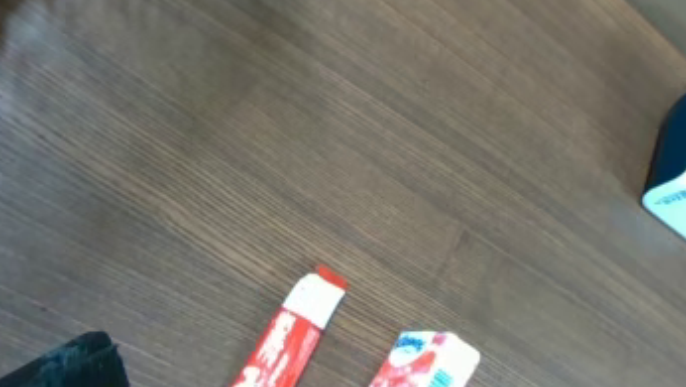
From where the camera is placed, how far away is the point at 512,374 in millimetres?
418

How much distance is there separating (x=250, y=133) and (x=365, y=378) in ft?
0.507

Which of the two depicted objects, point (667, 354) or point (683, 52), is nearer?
point (667, 354)

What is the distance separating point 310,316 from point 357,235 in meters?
0.056

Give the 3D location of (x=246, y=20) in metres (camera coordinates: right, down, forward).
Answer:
(-0.057, -0.104, 0.394)

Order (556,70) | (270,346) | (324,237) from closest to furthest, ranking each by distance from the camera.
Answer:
1. (270,346)
2. (324,237)
3. (556,70)

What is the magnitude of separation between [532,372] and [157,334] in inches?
9.29

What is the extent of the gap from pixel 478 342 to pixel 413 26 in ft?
0.711

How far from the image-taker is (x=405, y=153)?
1.374 ft

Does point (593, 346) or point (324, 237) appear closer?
point (324, 237)

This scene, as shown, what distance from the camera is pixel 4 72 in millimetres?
340

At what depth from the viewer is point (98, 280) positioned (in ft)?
1.112

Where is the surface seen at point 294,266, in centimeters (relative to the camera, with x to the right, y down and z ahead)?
(-2.6, 4.1, 37.7)

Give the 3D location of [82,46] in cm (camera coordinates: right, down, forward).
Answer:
(-13.5, -7.8, 35.7)

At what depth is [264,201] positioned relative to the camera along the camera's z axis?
377 millimetres

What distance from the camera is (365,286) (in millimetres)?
391

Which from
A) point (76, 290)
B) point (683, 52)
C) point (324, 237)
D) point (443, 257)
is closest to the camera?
point (76, 290)

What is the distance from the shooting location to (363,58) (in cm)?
42.0

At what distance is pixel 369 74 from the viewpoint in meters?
0.420

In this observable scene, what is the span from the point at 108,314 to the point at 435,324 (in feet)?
0.601

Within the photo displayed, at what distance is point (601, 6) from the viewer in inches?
20.65

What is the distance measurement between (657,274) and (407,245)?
22.6 centimetres

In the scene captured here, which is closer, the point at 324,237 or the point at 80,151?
the point at 80,151
